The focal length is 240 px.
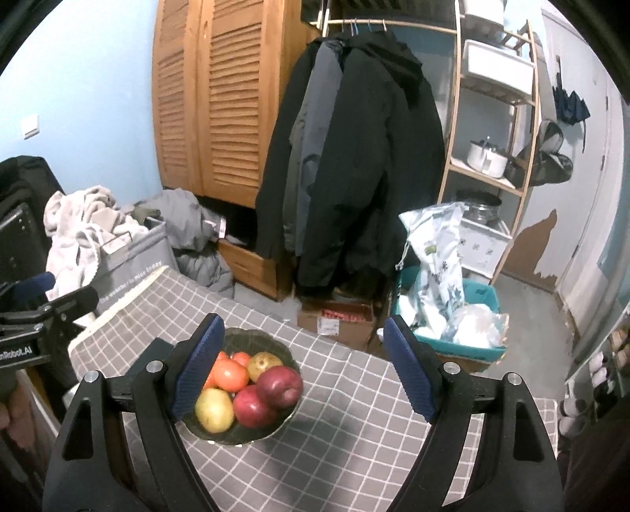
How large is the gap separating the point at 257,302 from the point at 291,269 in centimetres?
22.1

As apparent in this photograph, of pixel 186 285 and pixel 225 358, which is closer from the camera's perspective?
pixel 225 358

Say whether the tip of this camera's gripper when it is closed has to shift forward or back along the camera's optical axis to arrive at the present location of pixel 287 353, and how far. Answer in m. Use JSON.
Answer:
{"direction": "forward", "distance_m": 0.296}

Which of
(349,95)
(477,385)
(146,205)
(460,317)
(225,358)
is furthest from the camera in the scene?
(146,205)

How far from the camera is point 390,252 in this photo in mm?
634

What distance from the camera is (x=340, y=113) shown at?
505 mm

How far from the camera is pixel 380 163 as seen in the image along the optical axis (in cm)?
53.9

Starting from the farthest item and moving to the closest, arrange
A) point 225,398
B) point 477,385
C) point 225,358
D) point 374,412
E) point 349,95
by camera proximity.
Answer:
1. point 349,95
2. point 225,358
3. point 374,412
4. point 225,398
5. point 477,385

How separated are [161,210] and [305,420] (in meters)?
0.838

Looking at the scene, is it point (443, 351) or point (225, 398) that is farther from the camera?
point (443, 351)

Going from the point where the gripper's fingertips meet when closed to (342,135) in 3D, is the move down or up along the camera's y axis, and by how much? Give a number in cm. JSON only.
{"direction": "up", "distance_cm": 31.7}

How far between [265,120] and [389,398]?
779 millimetres

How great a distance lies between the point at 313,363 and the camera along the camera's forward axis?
0.437 metres

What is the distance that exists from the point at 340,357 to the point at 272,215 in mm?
450

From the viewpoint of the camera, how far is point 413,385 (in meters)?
0.074

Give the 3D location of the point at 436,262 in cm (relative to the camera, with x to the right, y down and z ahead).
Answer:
(32.2, 1.7, 53.0)

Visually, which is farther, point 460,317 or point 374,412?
point 460,317

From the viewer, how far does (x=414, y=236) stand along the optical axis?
0.517m

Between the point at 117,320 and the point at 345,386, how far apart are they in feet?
1.817

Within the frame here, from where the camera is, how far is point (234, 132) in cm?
73.3

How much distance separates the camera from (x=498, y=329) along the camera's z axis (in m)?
0.447

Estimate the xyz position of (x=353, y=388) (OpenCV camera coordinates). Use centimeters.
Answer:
(8.9, 24.3, 38.8)

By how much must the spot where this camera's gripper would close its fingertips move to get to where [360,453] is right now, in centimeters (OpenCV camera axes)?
(9.1, 28.8, 16.3)

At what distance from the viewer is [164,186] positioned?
1.128m

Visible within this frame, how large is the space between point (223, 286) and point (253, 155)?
0.588m

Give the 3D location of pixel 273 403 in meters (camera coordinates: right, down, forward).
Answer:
(-0.047, 0.223, 0.313)

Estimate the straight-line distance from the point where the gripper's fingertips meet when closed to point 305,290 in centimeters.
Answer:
83.1
